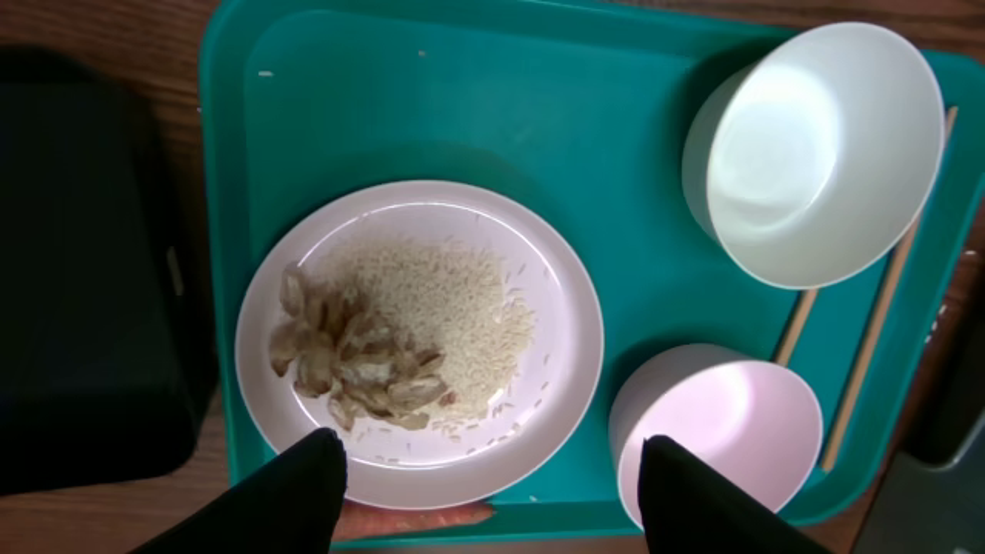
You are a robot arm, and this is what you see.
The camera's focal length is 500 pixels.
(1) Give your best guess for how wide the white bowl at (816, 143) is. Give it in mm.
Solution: Approximately 119 millimeters
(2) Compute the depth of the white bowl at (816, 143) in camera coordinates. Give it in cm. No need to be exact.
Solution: Approximately 27 centimeters
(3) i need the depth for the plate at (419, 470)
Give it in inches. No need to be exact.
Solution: Approximately 12 inches
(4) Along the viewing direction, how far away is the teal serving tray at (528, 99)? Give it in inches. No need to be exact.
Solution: Approximately 10 inches
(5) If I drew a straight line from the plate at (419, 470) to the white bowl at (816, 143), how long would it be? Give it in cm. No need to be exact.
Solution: Approximately 29 centimeters
